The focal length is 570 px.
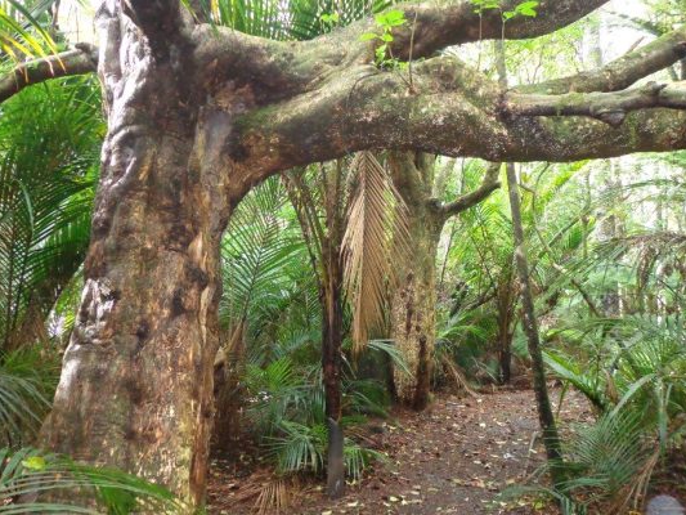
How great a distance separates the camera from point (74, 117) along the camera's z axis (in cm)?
346

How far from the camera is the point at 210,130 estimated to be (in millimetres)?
2991

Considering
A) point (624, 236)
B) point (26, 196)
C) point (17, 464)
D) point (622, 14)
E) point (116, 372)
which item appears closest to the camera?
point (17, 464)

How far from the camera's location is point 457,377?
7222 millimetres

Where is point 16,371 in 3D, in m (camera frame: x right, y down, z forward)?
(-1.70, 0.59, 2.94)

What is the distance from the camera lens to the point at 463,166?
7.58 meters

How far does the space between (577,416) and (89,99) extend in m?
5.47

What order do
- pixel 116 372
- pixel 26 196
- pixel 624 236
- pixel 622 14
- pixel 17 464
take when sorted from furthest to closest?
1. pixel 622 14
2. pixel 624 236
3. pixel 26 196
4. pixel 116 372
5. pixel 17 464

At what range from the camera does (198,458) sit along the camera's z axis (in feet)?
8.78

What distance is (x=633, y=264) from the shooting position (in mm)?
3267

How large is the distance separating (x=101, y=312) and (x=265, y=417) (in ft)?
7.90

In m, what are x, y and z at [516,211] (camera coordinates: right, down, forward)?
(1.20, -0.32, 3.96)

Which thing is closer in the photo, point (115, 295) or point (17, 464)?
point (17, 464)

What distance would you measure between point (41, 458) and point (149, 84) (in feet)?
6.23

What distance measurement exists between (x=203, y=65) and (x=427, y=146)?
1197 millimetres

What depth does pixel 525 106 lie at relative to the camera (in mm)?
2830

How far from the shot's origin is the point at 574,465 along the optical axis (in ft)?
11.3

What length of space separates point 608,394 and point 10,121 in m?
3.88

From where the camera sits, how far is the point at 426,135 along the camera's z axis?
290 centimetres

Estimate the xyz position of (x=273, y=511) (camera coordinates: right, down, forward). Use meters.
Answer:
(-0.47, 1.71, 3.82)

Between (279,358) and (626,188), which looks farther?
(279,358)

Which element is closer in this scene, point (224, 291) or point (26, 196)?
point (26, 196)

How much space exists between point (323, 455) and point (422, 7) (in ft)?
10.5
